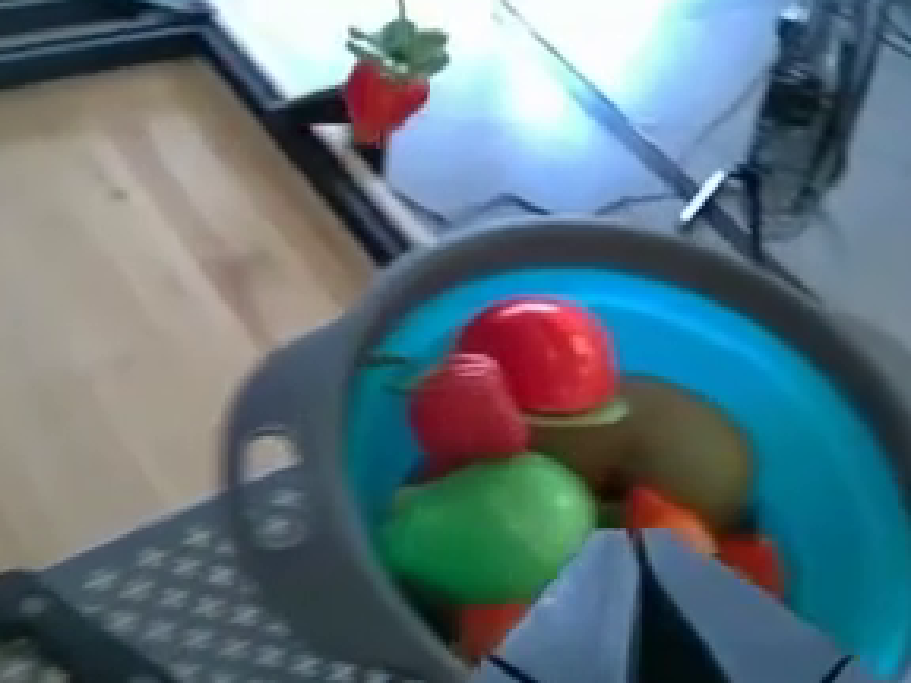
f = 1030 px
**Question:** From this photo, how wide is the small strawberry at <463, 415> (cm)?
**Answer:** 3cm

